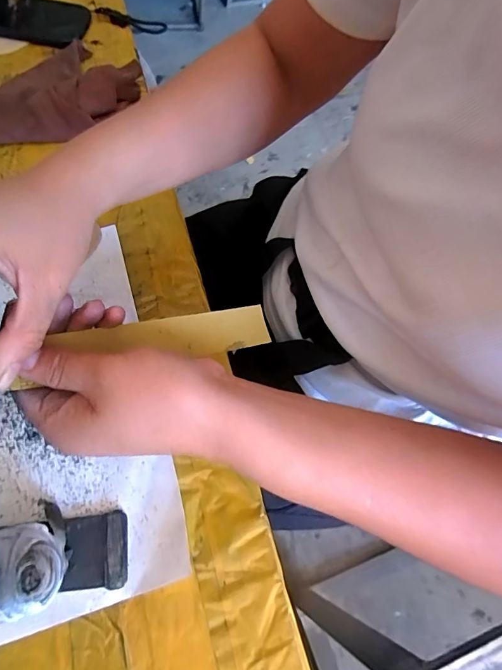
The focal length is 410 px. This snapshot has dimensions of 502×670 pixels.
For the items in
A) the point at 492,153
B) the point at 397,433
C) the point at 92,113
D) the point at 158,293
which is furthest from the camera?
the point at 92,113

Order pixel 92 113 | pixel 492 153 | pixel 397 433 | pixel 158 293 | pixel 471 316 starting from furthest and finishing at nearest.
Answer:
1. pixel 92 113
2. pixel 158 293
3. pixel 397 433
4. pixel 471 316
5. pixel 492 153

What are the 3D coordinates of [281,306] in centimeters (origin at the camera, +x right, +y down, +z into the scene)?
(2.5, -3.1, 38.7)

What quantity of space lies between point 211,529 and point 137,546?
0.049m

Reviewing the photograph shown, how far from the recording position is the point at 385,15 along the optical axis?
241 millimetres

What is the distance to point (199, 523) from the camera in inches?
11.43

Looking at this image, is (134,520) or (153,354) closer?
(153,354)

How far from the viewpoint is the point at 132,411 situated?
0.625 ft

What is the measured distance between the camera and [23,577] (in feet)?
0.589

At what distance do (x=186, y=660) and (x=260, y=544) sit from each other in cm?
7.5

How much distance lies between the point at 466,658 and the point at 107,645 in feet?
1.374

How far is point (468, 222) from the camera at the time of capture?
0.650 feet

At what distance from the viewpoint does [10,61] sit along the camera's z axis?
42.3cm

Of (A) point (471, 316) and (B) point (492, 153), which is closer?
(B) point (492, 153)

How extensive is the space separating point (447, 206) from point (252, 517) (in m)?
0.229

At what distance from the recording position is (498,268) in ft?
0.633

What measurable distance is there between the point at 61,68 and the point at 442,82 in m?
0.417

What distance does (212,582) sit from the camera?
279 mm

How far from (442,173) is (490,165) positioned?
23 mm

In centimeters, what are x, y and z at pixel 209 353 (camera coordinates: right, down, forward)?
(-3.1, 1.0, 27.5)

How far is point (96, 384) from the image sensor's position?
19.0 cm

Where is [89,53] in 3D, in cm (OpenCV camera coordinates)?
(-19.9, -34.6, 43.5)

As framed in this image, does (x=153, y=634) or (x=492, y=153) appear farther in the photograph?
(x=153, y=634)
